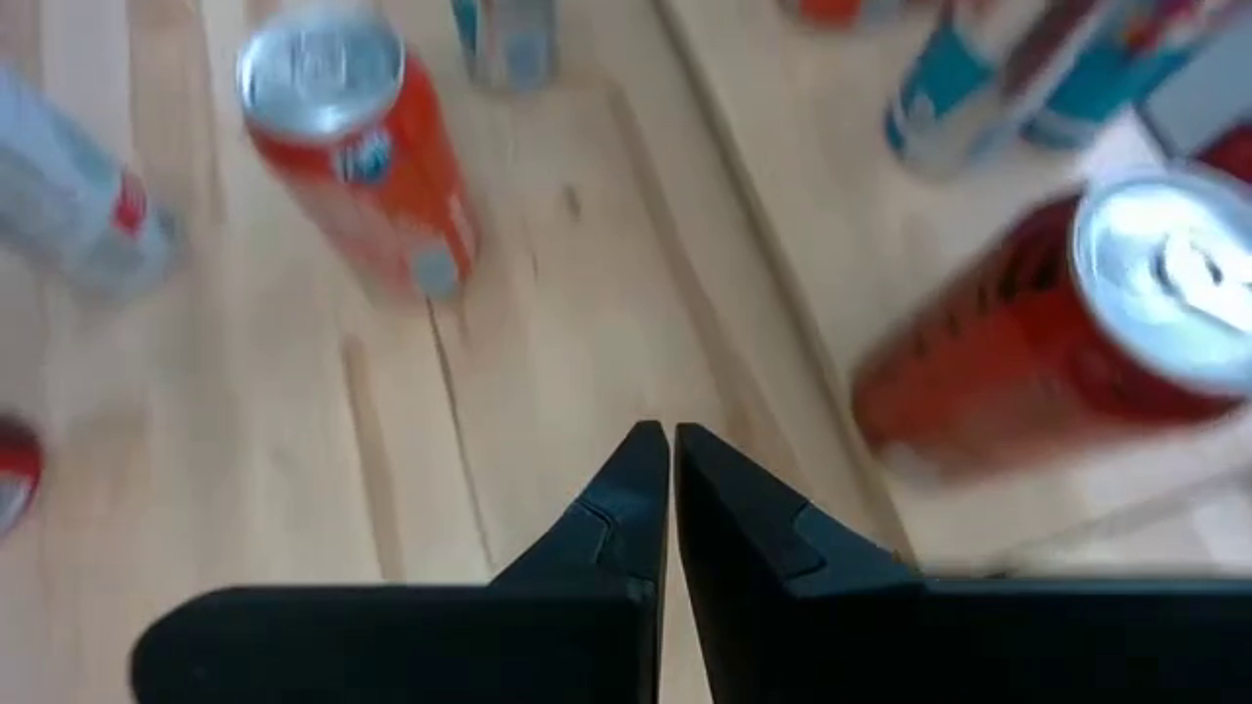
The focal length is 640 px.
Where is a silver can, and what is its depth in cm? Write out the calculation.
Location: (505, 28)
Endpoints: (462, 45), (556, 45)
Apparent size = 556 − 462 = 94 px
Physical size ≈ 4.9 cm
Depth = focal length × physical size / apparent size = 640 × 4.9 / 94 = 33.4 cm
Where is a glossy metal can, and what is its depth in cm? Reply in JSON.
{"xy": [1076, 351], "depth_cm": 14.6}
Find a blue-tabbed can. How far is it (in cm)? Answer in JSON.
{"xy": [1149, 40], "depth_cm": 23.8}
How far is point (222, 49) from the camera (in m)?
0.359
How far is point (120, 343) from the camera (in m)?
0.297
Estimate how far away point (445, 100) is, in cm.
35.2
